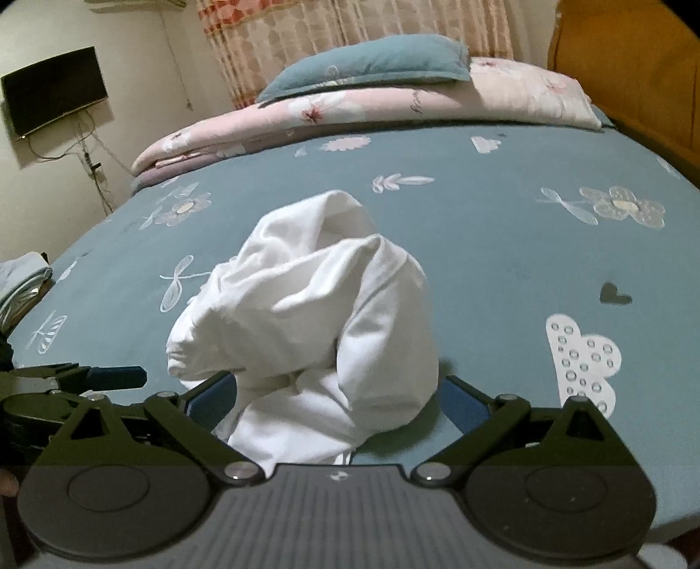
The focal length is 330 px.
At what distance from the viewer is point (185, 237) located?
0.588m

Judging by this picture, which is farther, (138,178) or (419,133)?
(138,178)

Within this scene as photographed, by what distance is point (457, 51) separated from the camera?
71.9 centimetres

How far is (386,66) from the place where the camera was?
0.766 m

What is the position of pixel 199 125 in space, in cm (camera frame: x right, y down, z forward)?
(-57.1, -71.3, 109.6)

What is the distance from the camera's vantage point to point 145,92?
66.61 inches

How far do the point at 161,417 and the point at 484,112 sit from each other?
99.4cm

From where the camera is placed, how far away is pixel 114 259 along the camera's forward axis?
0.635 meters

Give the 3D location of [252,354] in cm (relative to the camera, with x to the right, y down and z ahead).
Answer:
(-5.6, 3.4, 20.1)

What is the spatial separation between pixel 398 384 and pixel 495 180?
44.5 cm

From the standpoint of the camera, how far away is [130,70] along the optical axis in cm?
150.5

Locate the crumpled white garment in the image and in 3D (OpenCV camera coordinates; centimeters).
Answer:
(306, 315), at (-2.0, 0.8, 19.4)

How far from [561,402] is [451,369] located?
0.308 ft

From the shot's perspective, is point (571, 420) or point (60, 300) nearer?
point (571, 420)

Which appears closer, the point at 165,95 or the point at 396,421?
the point at 396,421

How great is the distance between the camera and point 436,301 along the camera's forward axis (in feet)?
0.992

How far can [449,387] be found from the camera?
0.130 m

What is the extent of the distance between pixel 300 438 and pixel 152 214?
876 mm
